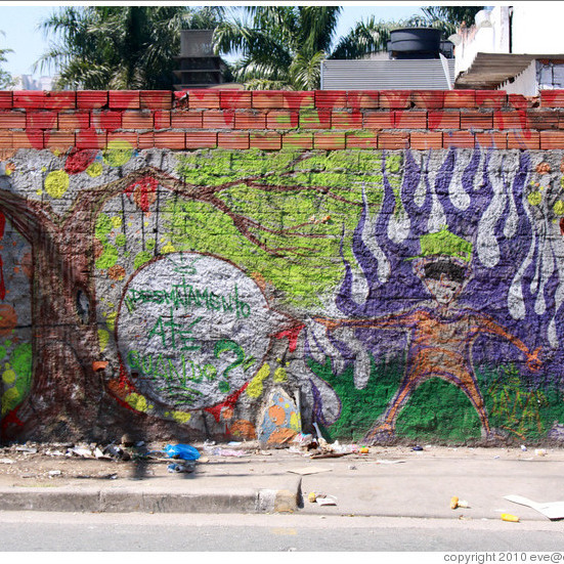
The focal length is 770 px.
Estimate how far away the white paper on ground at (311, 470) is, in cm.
573.2
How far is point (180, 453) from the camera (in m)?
6.121
